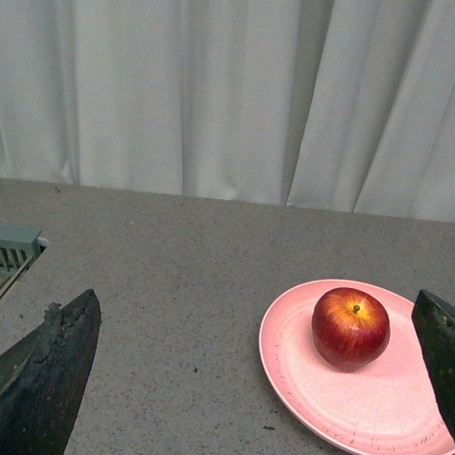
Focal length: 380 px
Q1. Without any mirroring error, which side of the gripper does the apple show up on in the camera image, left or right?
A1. Right

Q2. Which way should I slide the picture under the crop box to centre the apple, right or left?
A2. Left

